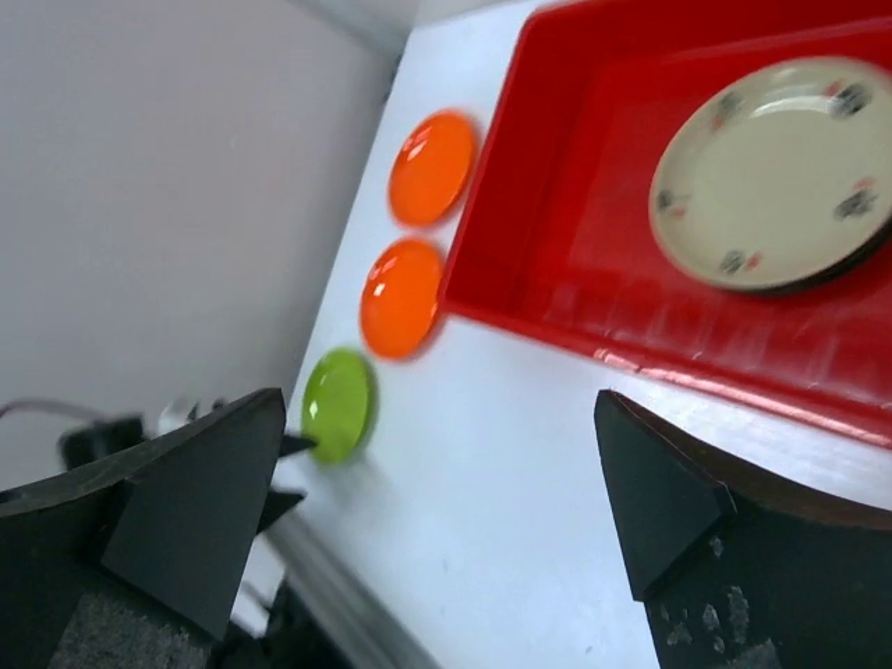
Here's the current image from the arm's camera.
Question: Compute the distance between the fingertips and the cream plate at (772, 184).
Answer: 323 mm

